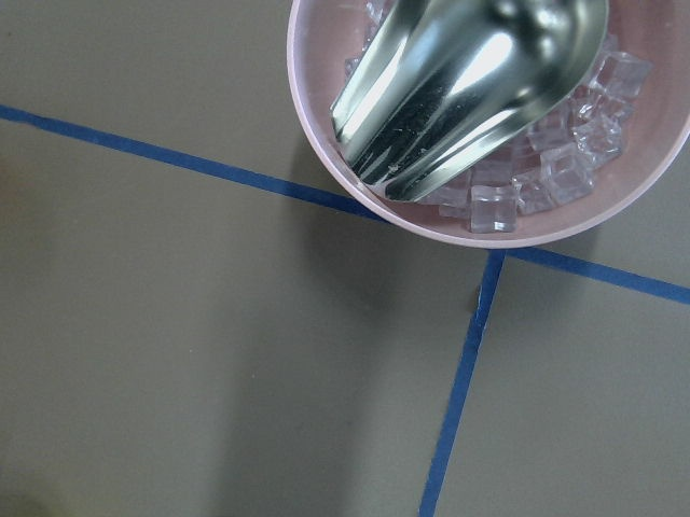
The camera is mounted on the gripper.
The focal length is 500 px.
Query: Find the distance between the point at [137, 84] and the point at [18, 282]. Give it in centimetres.
Result: 16.4 cm
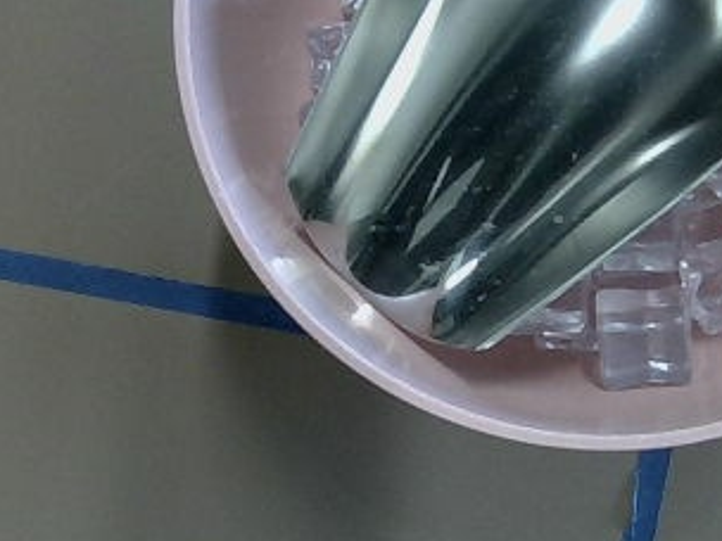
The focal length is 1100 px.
Query: Find the distance between the point at [454, 217] and the point at [179, 176]. Give it in centimetres.
Result: 11.1 cm
